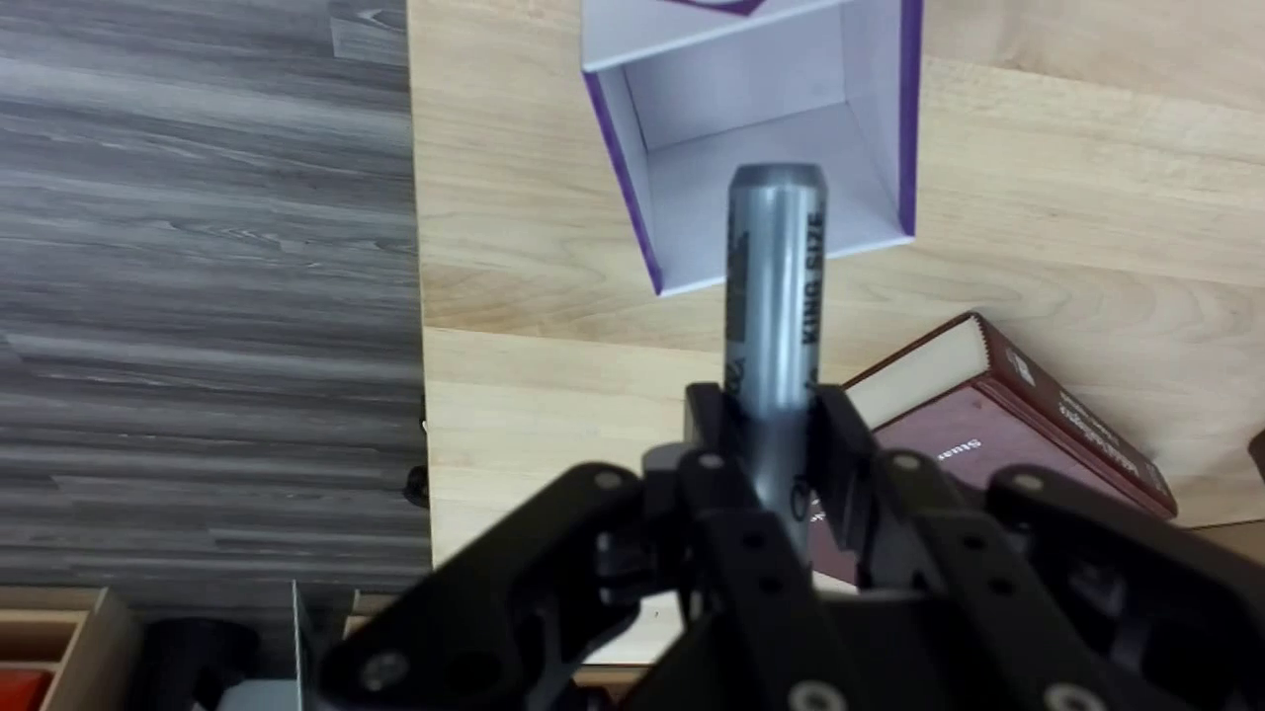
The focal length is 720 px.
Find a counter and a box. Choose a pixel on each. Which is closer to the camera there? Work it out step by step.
Counter: at (533, 266), depth ~ 32.8 cm
Box: at (742, 78), depth ~ 26.2 cm
Compare the depths: 26.2 < 32.8
Closer: box
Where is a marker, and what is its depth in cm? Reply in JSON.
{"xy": [778, 307], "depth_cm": 14.8}
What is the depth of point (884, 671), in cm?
8.3
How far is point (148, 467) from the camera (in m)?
2.019
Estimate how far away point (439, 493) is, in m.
0.476
